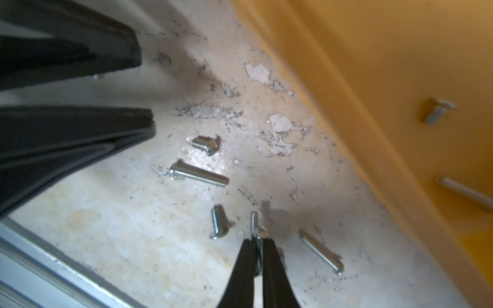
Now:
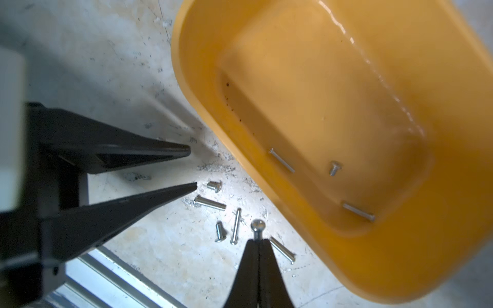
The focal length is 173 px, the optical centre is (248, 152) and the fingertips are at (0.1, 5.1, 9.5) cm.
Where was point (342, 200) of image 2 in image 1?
[436, 173]
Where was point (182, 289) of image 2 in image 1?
[164, 300]
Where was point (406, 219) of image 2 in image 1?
out of view
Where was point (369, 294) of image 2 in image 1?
out of view
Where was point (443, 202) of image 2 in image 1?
out of view
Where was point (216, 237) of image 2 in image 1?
[212, 230]
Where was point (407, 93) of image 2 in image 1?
out of view
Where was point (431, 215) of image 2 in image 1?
out of view
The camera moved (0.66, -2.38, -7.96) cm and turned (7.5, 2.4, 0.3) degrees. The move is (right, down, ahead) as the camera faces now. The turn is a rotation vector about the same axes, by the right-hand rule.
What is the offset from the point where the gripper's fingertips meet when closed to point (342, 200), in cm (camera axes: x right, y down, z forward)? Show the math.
Match in image 1: (436, 173)
Lens distortion: small
With the camera's turn undone = (436, 173) rotated by (-7.5, -2.4, -0.3) degrees = (425, 194)
Parallax in x = 425 - 342 = 83 px
Pixels from centre = 425 - 248 = 177 px
Depth = (focal length * move right - pixels from centre * move ahead) / parallax = (173 * 0.66 - 177 * (-7.96)) / 83 = (114.18 - (-1408.92)) / 83 = 1523.1 / 83 = 18.4 cm
Right of the camera ~ 10.0 cm
Down from the camera ~ 4.7 cm
From the fingertips = (right, down, depth) - fingertips = (10.0, 4.7, 18.4) - (0.1, 5.1, 9.5) = (9.9, -0.4, 8.9) cm
Would the fingertips close on that exact spot? no
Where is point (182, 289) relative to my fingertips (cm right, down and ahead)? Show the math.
Match in image 1: (164, 300)
Lens distortion: small
With the camera's turn undone = (164, 300) rotated by (-7.5, -2.4, -0.3) degrees = (143, 349)
Parallax in y = 349 - 289 = 60 px
Pixels from centre = 349 - 152 = 197 px
Depth = (focal length * move down - pixels from centre * move ahead) / parallax = (173 * (-2.38) - 197 * (-7.96)) / 60 = (-411.74 - (-1568.12)) / 60 = 1156.38 / 60 = 19.3 cm
Right of the camera ~ -7.4 cm
Down from the camera ~ 14.3 cm
From the fingertips = (right, down, depth) - fingertips = (-7.4, 14.3, 19.3) - (0.1, 5.1, 9.5) = (-7.5, 9.2, 9.8) cm
Would the fingertips close on that exact spot? no
